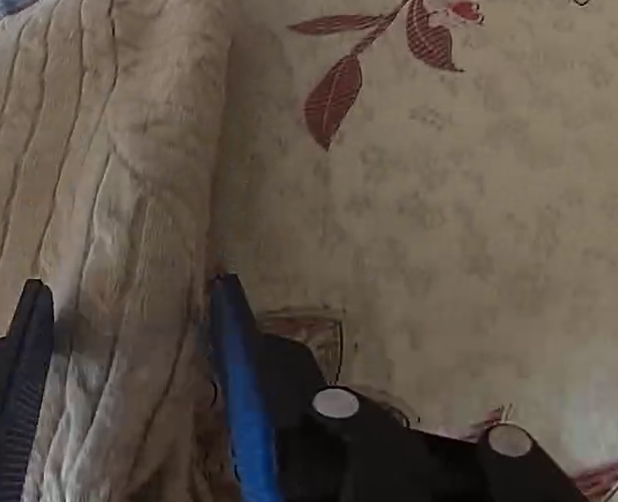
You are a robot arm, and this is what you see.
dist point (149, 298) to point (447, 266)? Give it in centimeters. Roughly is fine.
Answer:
8
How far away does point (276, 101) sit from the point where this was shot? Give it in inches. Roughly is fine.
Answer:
8
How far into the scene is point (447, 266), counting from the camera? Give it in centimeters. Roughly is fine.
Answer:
16
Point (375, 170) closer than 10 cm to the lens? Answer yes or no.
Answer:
no
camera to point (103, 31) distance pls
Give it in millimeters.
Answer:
167
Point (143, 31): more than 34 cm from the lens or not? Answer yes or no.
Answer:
no
